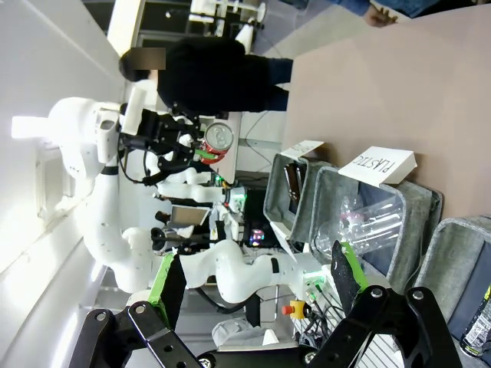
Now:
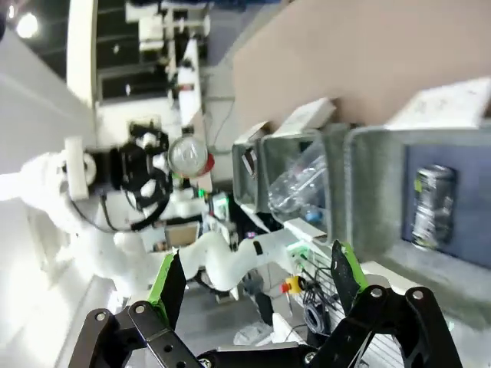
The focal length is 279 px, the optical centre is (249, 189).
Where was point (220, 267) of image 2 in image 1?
[231, 279]
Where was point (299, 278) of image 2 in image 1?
[305, 305]
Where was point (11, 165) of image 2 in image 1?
[31, 107]
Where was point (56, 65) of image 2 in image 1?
[99, 17]
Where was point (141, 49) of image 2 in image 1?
[190, 19]
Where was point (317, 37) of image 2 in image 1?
[416, 77]
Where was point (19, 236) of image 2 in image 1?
[23, 181]
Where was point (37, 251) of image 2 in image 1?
[39, 199]
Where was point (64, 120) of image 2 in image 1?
[96, 72]
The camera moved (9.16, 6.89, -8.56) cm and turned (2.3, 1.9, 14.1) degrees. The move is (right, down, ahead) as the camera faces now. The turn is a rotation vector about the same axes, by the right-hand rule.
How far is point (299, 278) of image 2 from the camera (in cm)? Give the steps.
Same point in image 1: (305, 305)
Lens distortion: too large to triangulate
Estimated depth ≈ 108.9 cm
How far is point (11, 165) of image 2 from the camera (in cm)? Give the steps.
Same point in image 1: (31, 107)
Lens distortion: too large to triangulate
Estimated depth ≈ 188.2 cm
